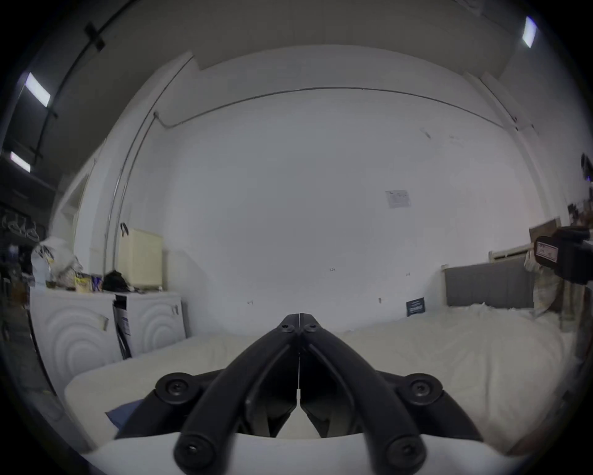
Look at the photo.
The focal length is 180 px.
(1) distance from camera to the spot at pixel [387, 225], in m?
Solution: 1.278
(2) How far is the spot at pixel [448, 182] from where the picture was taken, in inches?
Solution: 51.3
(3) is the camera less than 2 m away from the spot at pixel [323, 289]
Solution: yes
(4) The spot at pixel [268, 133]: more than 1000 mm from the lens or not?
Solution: yes
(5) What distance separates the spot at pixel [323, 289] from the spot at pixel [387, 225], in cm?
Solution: 70.2
